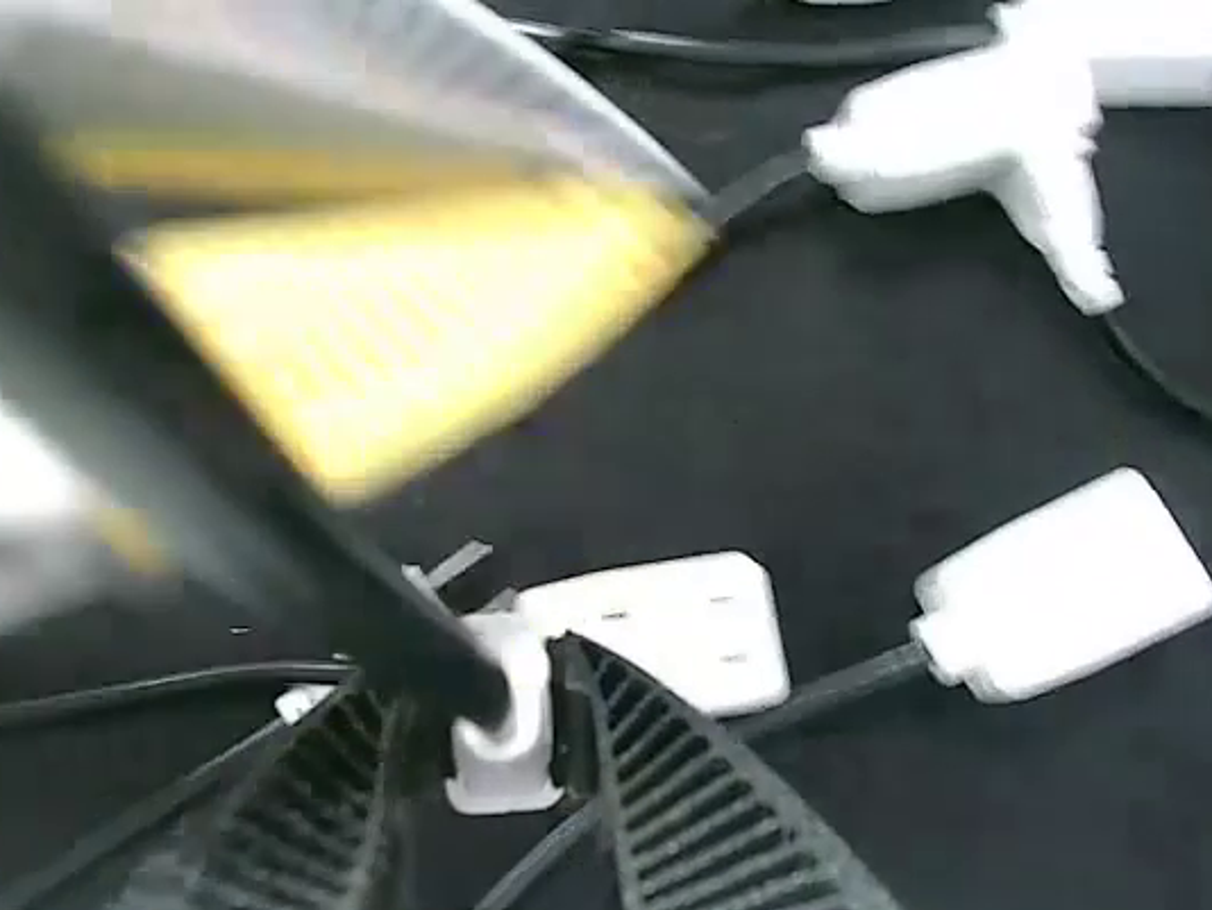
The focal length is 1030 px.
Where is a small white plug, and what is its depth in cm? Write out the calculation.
Location: (1095, 577)
Edge pixels: (931, 659), (1180, 534)
Span in pixels = sqrt((1180 - 931)^2 + (659 - 534)^2) = 279 px
True span: about 5.5 cm
Depth = focal length * true span / span in pixels = 1030 * 5.5 / 279 = 20.3 cm
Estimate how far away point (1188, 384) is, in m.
0.239
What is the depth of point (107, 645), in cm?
21.4
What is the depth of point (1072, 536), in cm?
20.6
